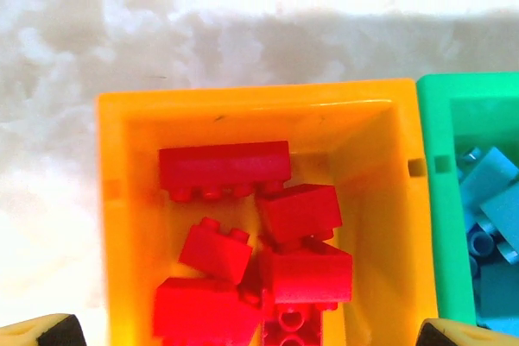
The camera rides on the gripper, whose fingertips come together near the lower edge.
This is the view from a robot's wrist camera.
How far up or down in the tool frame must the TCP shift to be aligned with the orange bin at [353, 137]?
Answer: 0.031m up
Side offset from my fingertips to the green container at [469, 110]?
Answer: 0.092m to the right
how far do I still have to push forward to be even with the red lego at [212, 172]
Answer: Approx. 0.079m
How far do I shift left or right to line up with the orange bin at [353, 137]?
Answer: 0.051m to the right
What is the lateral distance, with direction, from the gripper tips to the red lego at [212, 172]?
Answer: 0.017m to the left
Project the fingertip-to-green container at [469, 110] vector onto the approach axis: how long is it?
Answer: Approx. 0.075m
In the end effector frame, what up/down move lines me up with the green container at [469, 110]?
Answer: 0.048m up
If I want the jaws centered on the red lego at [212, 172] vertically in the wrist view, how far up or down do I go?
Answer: 0.019m up
